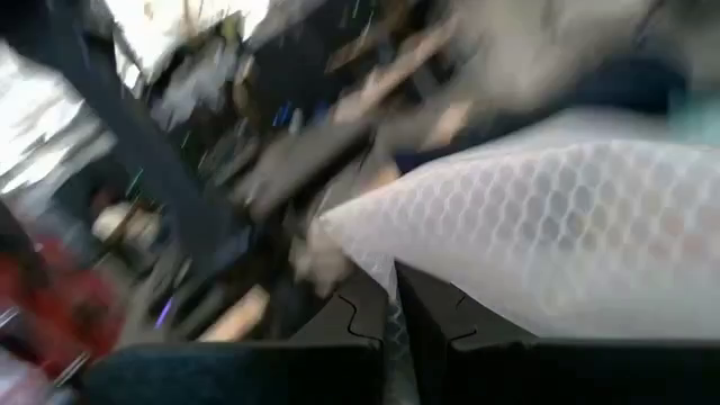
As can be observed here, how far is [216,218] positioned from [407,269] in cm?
29.9

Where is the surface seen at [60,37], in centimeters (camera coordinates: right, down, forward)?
(-25.9, -14.4, 31.3)

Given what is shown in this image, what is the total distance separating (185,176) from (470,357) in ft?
1.134

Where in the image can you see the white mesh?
(529, 235)

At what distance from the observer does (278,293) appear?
40.8 cm

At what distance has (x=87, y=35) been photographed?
317 mm

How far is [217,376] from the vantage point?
1.36 inches

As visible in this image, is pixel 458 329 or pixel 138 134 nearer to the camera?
pixel 458 329

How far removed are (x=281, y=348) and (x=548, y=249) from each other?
90 mm

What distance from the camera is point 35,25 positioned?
312 millimetres

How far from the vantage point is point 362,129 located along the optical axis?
75.3 centimetres

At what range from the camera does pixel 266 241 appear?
0.376 m

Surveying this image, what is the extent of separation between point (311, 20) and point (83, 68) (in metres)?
2.059

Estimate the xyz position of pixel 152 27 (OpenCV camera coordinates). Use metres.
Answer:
(-1.235, -1.055, 2.163)

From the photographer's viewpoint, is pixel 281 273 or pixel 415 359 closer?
pixel 415 359

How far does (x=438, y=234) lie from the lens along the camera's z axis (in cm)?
10.3

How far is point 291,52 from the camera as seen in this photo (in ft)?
7.115
